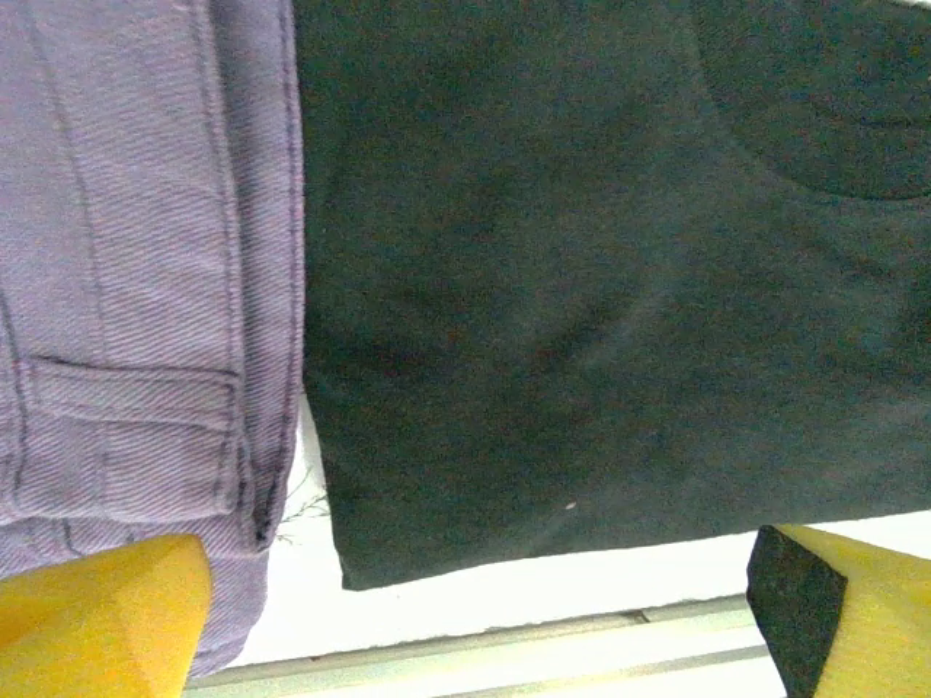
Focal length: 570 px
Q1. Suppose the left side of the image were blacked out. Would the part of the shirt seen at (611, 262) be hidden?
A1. No

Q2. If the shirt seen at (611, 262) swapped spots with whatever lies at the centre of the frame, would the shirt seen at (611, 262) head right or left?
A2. Left

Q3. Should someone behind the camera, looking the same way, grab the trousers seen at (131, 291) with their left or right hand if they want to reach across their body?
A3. Right

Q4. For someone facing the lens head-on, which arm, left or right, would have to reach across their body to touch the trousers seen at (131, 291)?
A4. Left

